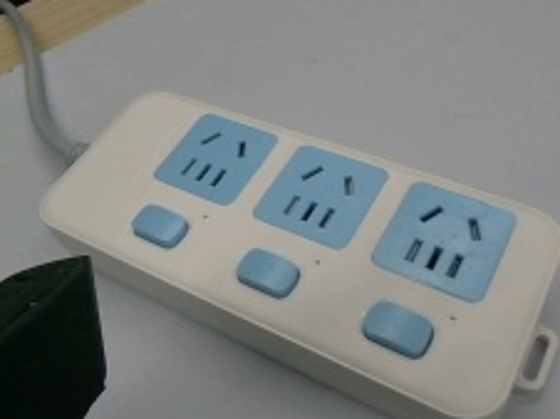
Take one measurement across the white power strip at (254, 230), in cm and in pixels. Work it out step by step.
Actual size ≈ 17.6 cm
Edge pixels: (76, 159), (555, 351)
Apparent size = √((555 - 76)² + (351 - 159)²) = 516 px
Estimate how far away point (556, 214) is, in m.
0.193
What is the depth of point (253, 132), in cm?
19.1
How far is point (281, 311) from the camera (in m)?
0.154
